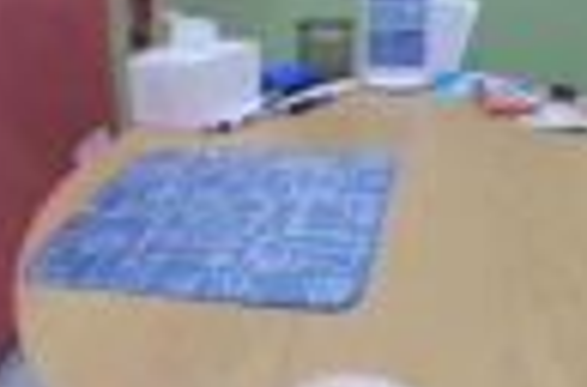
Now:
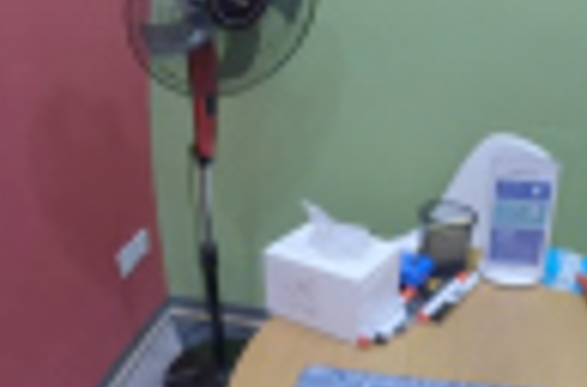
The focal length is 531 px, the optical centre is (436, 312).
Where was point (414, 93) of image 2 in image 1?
out of view
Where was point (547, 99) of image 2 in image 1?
out of view
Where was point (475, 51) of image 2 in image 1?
out of view
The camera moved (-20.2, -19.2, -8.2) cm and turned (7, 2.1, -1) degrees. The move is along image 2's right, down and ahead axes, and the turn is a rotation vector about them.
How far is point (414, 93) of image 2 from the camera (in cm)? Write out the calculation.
Same point in image 1: out of view, so can't triangulate
Depth ≈ 142.8 cm
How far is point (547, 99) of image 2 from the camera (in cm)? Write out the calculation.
Same point in image 1: out of view, so can't triangulate
Depth ≈ 142.1 cm
